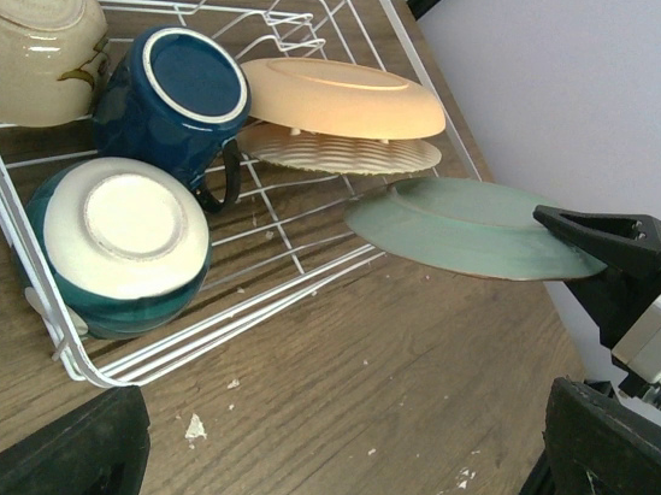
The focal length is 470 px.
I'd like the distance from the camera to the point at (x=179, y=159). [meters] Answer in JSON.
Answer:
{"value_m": 0.315}
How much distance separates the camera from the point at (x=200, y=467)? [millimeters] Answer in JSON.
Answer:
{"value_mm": 324}
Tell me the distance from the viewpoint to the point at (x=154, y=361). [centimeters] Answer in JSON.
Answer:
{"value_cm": 32.0}
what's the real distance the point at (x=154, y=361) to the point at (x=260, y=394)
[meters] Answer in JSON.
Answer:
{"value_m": 0.090}
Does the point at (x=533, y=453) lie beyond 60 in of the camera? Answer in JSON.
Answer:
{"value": false}
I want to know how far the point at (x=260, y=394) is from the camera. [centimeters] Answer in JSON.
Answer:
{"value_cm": 37.2}
